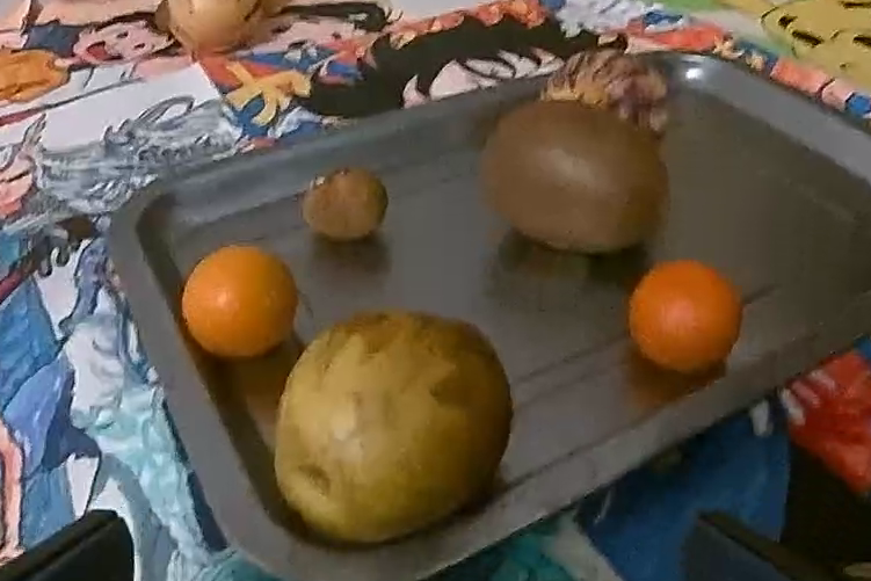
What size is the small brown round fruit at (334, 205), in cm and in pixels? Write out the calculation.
True size ≈ 3.0 cm
Opposite edges: (302, 205), (386, 205)
Size in pixels = 386 - 302 = 84 px
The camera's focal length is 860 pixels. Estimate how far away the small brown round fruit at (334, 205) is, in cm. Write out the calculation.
Distance from the camera = focal length × true size / size in pixels = 860 × 3.0 / 84 = 30.7 cm
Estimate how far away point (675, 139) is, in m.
0.358
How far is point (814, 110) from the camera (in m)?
0.350
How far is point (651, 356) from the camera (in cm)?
24.1
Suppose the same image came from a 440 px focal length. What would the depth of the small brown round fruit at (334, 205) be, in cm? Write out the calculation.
Distance from the camera = focal length × true size / size in pixels = 440 × 3.0 / 84 = 15.7 cm
